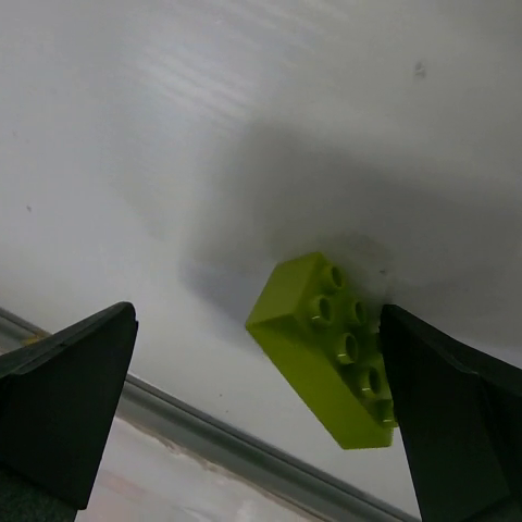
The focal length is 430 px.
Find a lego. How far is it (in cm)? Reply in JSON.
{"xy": [312, 326], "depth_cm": 12.1}
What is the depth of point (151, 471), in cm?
29.2
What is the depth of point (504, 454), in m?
0.069
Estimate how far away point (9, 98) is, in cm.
14.8
